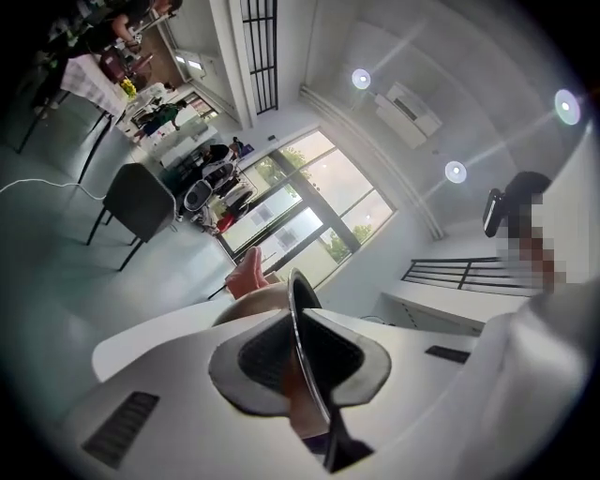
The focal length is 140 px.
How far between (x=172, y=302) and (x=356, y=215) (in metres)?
3.970

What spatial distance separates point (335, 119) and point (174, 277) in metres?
5.045

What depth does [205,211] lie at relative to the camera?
2.689 meters

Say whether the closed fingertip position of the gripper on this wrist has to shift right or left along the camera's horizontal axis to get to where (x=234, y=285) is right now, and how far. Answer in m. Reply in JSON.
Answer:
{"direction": "left", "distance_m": 0.732}

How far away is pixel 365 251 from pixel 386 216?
1.442 m

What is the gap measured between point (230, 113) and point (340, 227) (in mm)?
4744

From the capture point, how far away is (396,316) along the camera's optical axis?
9.713ft

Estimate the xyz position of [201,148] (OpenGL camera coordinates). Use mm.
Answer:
(-2148, 2078, -2546)

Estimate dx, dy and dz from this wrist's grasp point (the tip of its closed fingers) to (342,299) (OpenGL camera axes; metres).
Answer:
(1.061, -1.309, -2.862)

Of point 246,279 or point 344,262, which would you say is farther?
point 344,262

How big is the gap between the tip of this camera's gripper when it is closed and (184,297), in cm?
165.0

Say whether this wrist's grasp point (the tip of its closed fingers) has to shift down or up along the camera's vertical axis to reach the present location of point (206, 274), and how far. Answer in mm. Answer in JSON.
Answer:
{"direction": "down", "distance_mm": 465}

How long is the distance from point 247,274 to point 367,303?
2897 mm

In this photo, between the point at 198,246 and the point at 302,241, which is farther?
the point at 302,241

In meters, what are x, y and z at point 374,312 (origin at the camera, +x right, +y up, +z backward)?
(1.924, -1.785, -2.956)

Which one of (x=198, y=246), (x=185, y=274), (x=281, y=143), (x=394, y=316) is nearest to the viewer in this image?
(x=185, y=274)

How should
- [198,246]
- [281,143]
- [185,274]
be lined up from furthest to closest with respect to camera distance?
[281,143], [198,246], [185,274]

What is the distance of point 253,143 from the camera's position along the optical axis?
325.7cm

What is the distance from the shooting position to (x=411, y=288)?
2.408 meters

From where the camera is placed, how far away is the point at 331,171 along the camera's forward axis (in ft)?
12.140

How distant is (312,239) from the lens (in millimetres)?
3393

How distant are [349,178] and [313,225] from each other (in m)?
1.794

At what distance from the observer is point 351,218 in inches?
139.17

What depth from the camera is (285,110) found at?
3.491 meters

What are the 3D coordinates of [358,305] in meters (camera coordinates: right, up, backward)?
(1.473, -1.536, -2.966)

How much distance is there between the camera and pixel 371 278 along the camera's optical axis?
307.9cm

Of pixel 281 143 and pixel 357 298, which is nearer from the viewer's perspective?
pixel 357 298
